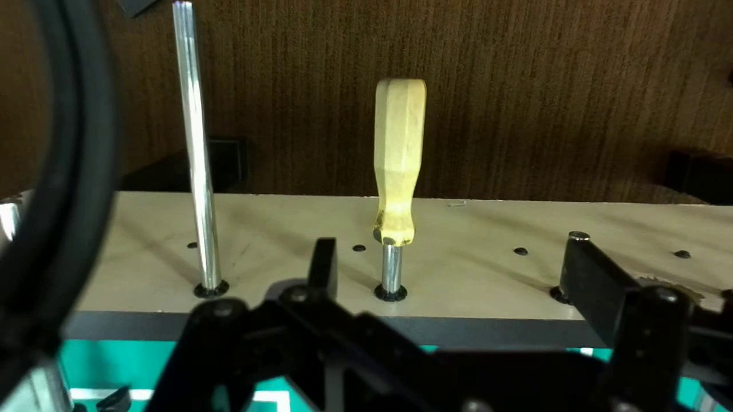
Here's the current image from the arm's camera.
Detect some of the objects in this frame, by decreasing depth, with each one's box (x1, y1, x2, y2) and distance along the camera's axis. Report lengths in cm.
silver metal rod: [382, 245, 402, 294]; 32.6 cm
silver metal rod: [172, 1, 221, 290]; 29.6 cm
yellow handle screwdriver: [373, 79, 426, 302]; 28.0 cm

